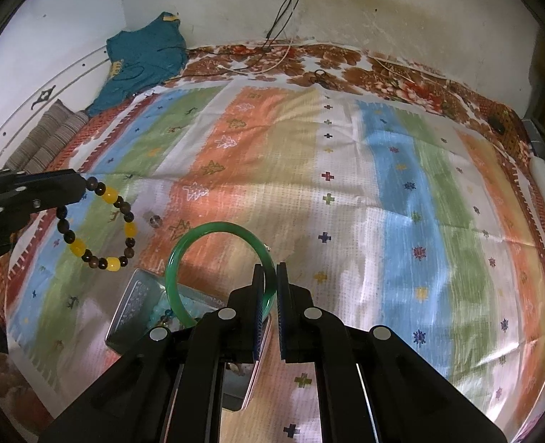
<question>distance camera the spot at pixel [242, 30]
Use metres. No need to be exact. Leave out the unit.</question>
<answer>0.68</answer>
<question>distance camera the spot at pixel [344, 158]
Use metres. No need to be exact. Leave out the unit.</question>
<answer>0.35</answer>
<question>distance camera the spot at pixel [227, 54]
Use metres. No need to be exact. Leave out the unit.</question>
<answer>0.68</answer>
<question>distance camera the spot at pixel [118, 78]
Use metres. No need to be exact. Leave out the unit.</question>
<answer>0.57</answer>
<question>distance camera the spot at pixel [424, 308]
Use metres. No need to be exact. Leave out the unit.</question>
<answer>0.21</answer>
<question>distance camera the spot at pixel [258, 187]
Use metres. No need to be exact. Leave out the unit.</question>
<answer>0.31</answer>
